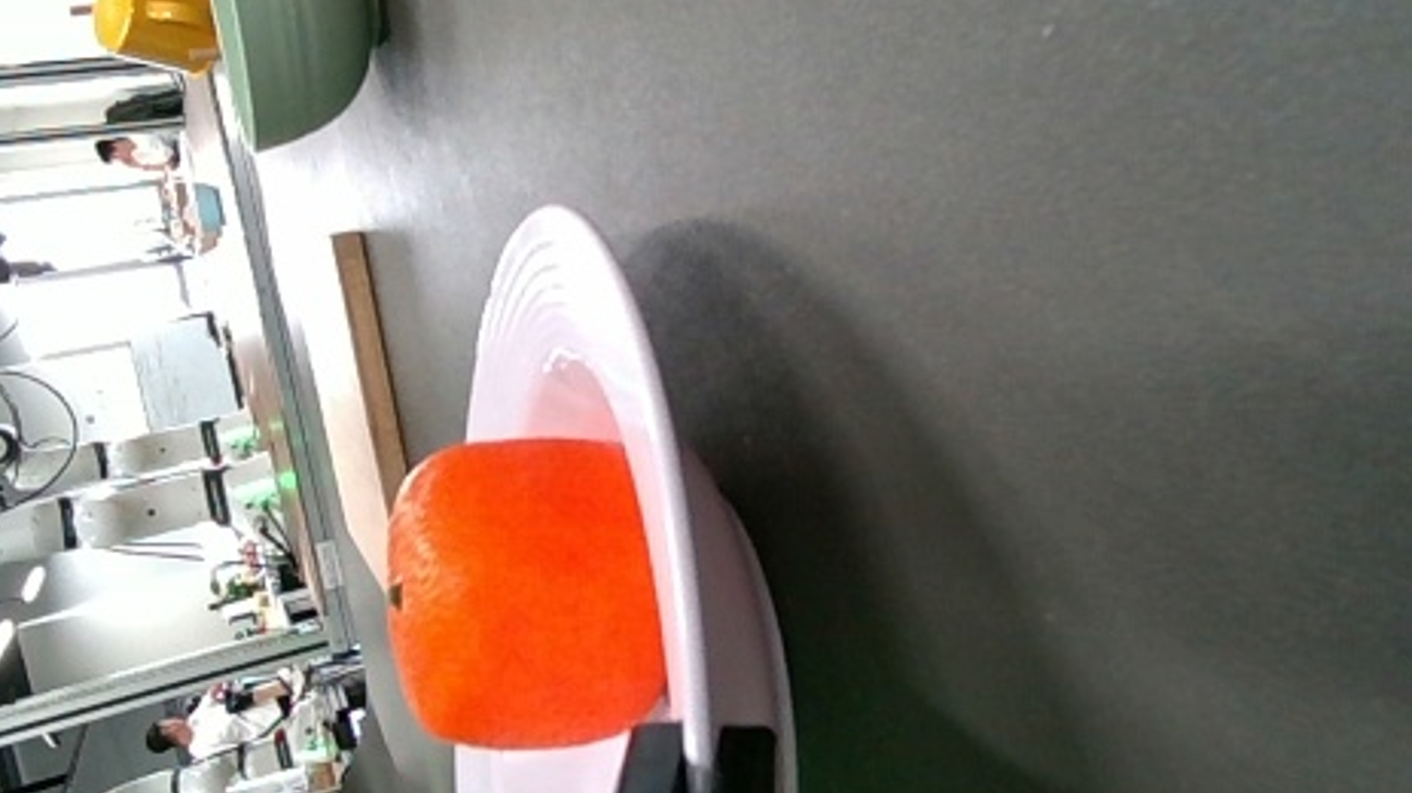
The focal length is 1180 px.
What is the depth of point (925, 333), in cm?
16.4
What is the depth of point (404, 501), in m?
0.223
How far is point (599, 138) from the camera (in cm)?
26.8
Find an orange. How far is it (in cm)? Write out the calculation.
Location: (519, 571)
Opposite edges: (519, 440), (531, 745)
Apparent size = √((531 - 519)² + (745 - 440)²) = 305 px
Real size ≈ 5.7 cm
Depth = focal length × real size / apparent size = 1180 × 5.7 / 305 = 22.1 cm
